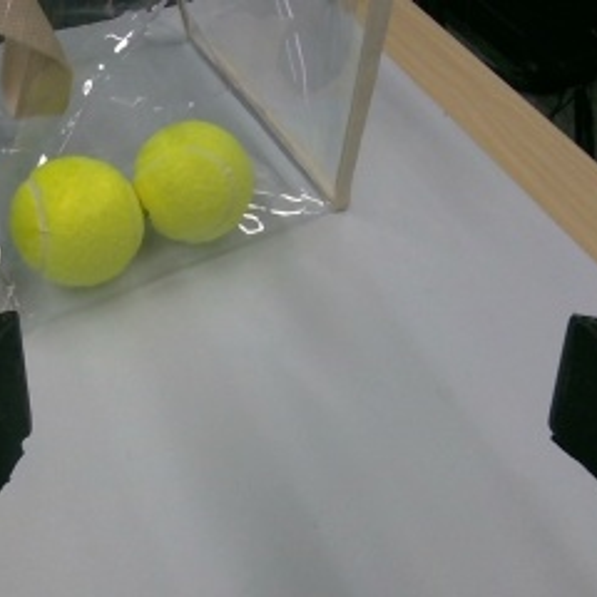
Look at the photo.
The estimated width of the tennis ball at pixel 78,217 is 0.064 metres.
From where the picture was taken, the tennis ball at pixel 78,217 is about 0.252 metres away.
